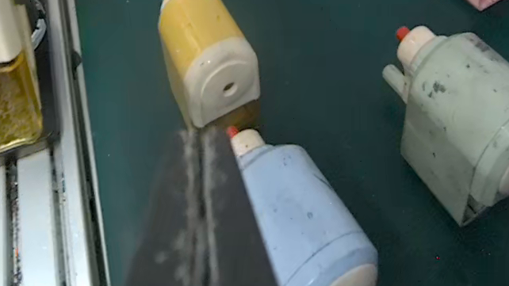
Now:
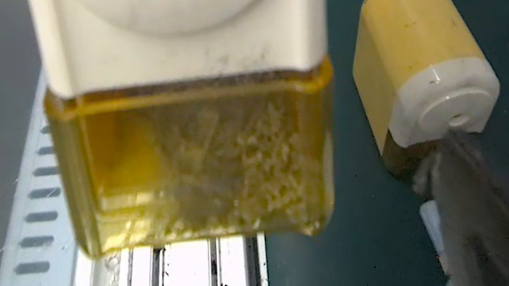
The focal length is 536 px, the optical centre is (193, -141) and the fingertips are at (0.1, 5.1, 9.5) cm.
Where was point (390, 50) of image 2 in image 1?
[175, 48]
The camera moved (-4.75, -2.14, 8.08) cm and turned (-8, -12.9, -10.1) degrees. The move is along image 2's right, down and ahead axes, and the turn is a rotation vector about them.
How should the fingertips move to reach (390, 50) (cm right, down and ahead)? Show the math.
In image 1: (175, 48)
Lens distortion: small
Corrected for the turn = (175, 48) rotated by (8, 12.9, 10.1) degrees = (269, -26)
Parallax in x = 269 - 390 = -121 px
Pixels from centre = 269 - 193 = 76 px
Depth = (focal length * move right - pixels from centre * move ahead) / parallax = (536 * (-4.75) - 76 * 8.08) / (-121) = (-2546 - 614.08) / (-121) = -3160.08 / (-121) = 26.1 cm
Right of the camera: about 9.6 cm
Down from the camera: about 8.7 cm
From the fingertips = (right, down, depth) - fingertips = (9.6, 8.7, 26.1) - (0.1, 5.1, 9.5) = (9.5, 3.6, 16.6) cm
Is that point where the fingertips would close? no
